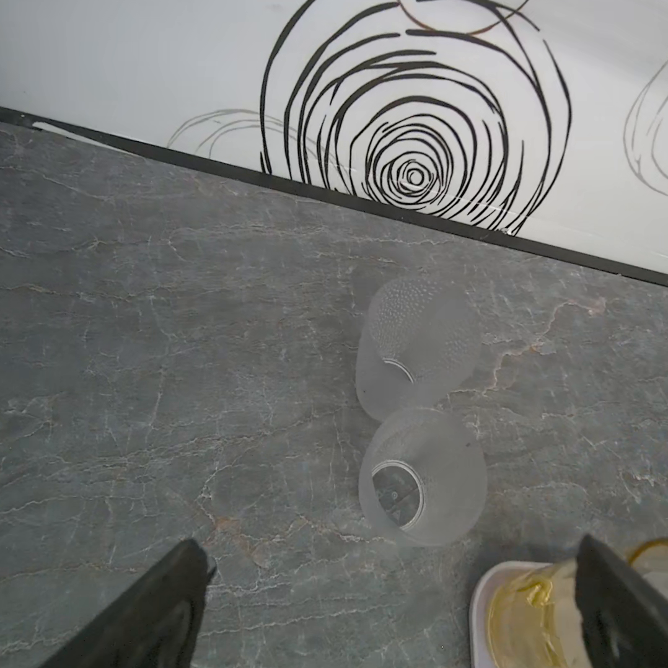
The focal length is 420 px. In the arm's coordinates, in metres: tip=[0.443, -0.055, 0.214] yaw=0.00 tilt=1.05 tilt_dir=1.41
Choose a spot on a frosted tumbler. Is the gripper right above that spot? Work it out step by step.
Frosted tumbler: at (422, 473)
Where the gripper would land: (299, 589)
Offset right in the picture: about 0.082 m
Offset up in the picture: about 0.069 m
Picture right, in the arm's axes = (cos(yaw), sin(yaw)) = (cos(0.00), sin(0.00)) = (1.000, 0.000)
Picture up, in the arm's axes = (-sin(yaw), cos(yaw)) = (0.000, 1.000)
Move = offset right * picture right + offset up * picture up = 0.082 * (1.000, 0.000) + 0.069 * (0.000, 1.000) = (0.082, 0.069) m
New position = tip + move = (0.443, -0.055) + (0.082, 0.069) = (0.525, 0.014) m
Distance to move = sqrt(0.082^2 + 0.069^2) = 0.107 m
Lined up (within 0.02 m)? 0.107 >= 0.02, so no
